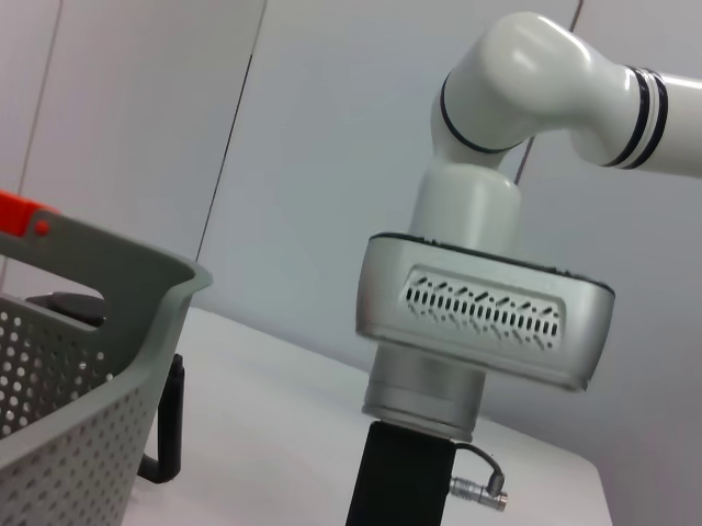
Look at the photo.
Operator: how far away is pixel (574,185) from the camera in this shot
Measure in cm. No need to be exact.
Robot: 85 cm.
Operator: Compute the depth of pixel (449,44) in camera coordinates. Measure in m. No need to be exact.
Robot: 0.86 m.
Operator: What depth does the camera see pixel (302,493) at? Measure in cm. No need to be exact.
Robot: 55 cm.
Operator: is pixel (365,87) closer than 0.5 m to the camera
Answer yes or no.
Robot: No.
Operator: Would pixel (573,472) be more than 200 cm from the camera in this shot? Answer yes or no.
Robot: No.
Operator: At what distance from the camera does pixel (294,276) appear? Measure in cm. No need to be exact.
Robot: 94 cm.
